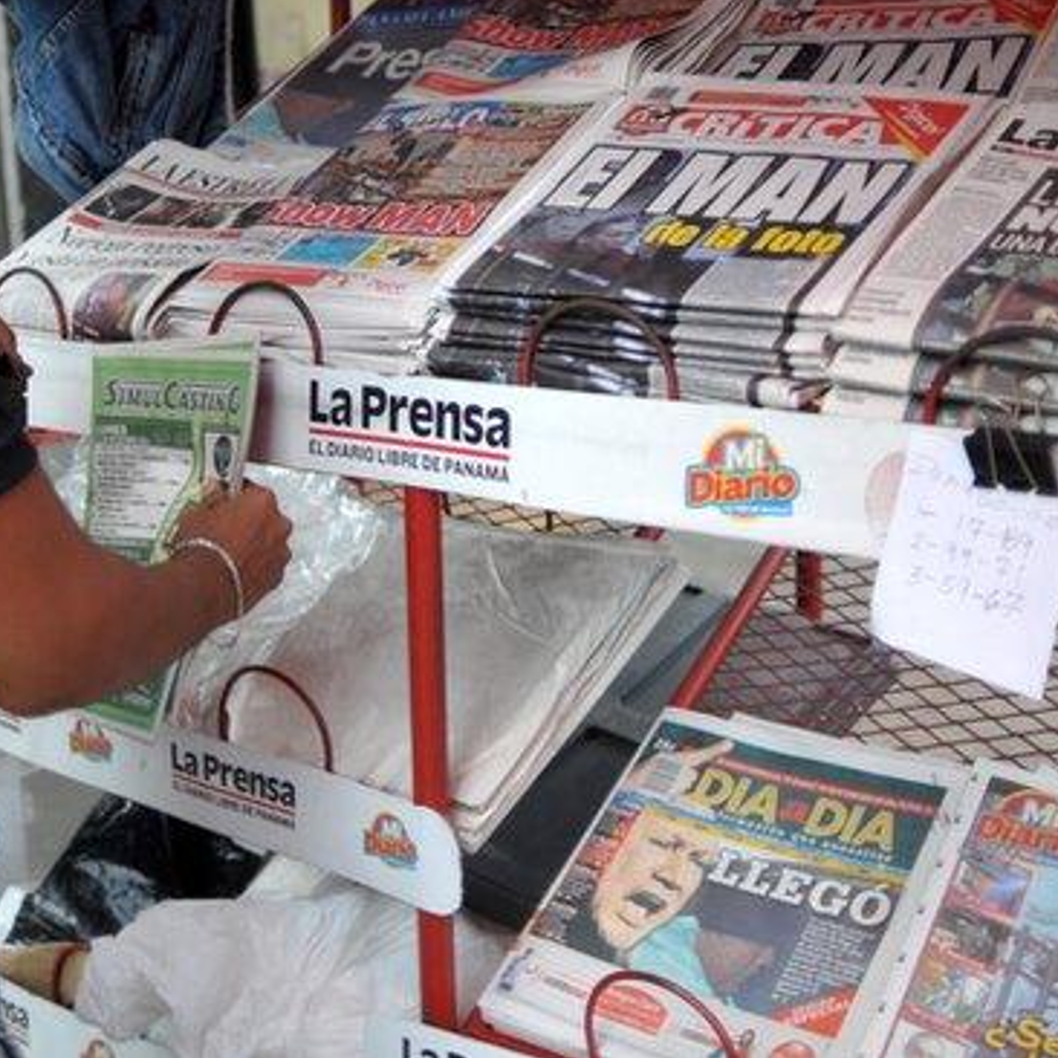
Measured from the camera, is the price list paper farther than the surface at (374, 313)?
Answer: no
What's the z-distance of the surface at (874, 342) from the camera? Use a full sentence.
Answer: The camera sees the surface at (874, 342) at a depth of 47.0 in.
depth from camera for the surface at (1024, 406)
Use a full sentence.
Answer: The z-distance from the camera to the surface at (1024, 406) is 44.4 in.
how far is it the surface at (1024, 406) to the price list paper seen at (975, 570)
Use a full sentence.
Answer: A straight line from the surface at (1024, 406) to the price list paper seen at (975, 570) would be 4.0 in long.
